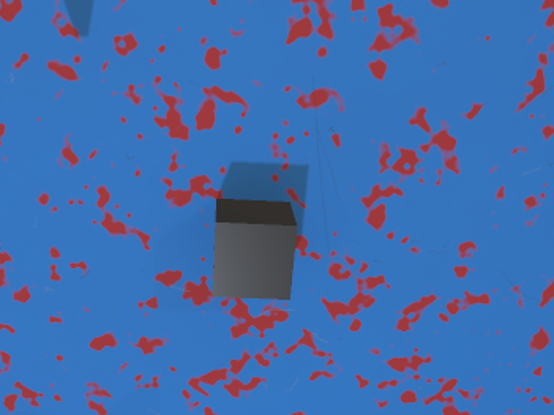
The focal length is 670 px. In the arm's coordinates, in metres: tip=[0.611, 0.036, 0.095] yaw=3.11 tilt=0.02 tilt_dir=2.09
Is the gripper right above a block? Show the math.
Block: pixel (253, 250)
Spot straight below the gripper: (239, 224)
Offset right in the image ≈ 0.003 m
Offset up in the image ≈ -0.007 m
Image right, in the arm's axes = (cos(yaw), sin(yaw)) = (cos(3.11), sin(3.11)) = (-1.000, 0.032)
Image up, in the arm's axes = (-sin(yaw), cos(yaw)) = (-0.032, -1.000)
Move = offset right · image right + offset up · image up = 0.003 · (-1.000, 0.032) + (-0.007) · (-0.032, -1.000) = (-0.003, 0.007) m
New position = tip + move = (0.611, 0.036) + (-0.003, 0.007) = (0.608, 0.043) m
Distance to move = √((-0.003)² + 0.007²) = 0.008 m
Lined up (within 0.02 m)? 0.008 < 0.02, so yes
